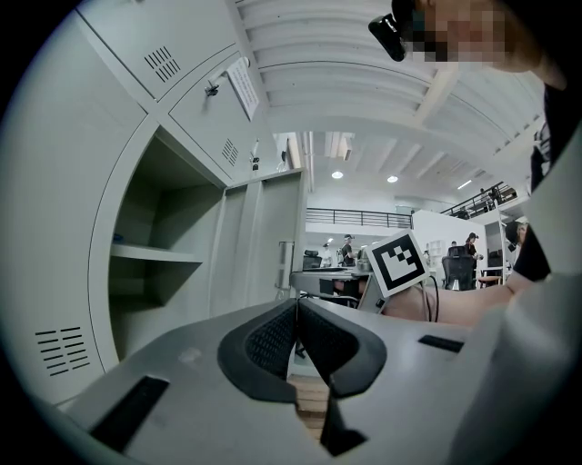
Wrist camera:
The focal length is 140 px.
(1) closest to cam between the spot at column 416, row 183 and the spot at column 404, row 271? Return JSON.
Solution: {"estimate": "spot at column 404, row 271"}
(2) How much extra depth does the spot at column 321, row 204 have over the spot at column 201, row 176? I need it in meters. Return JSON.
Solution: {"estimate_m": 6.399}
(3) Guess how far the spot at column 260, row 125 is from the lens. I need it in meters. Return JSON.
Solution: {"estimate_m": 0.520}
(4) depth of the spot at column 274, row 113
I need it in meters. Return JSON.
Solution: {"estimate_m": 1.336}
